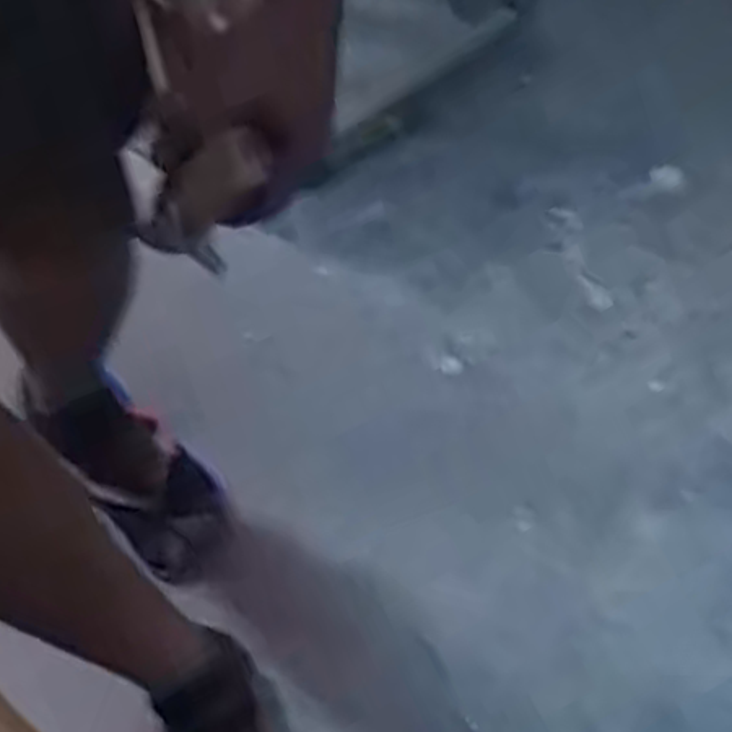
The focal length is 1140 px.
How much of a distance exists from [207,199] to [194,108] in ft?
0.208

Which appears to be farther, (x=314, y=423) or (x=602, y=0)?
(x=602, y=0)

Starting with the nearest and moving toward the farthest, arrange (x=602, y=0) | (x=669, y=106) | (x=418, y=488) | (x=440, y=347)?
(x=418, y=488) → (x=440, y=347) → (x=669, y=106) → (x=602, y=0)

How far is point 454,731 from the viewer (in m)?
0.968

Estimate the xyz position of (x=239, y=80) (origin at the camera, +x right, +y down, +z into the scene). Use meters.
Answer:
(-0.065, -0.148, 0.627)

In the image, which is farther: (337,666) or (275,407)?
(275,407)

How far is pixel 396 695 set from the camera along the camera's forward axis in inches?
39.63

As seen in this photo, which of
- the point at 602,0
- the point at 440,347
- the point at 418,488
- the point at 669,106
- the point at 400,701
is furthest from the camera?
the point at 602,0

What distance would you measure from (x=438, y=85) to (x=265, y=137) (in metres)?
1.153

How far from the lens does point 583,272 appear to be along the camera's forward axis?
133.2 cm

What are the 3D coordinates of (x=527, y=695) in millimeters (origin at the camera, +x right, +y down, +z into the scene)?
(143, 290, 973)

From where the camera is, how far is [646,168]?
148.0cm

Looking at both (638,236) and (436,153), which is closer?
(638,236)

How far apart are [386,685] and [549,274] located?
1.840 feet

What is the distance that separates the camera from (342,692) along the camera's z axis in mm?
1021

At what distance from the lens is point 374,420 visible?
4.094 ft

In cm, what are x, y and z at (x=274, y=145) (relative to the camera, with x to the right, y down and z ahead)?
(-4.9, -11.8, 64.2)

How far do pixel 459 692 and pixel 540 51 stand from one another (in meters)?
1.104

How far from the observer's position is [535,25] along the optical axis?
5.915 feet

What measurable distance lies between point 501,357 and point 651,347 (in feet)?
0.558

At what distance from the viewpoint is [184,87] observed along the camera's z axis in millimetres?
669

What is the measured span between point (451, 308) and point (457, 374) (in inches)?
4.36

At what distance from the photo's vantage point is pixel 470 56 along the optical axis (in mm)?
1750
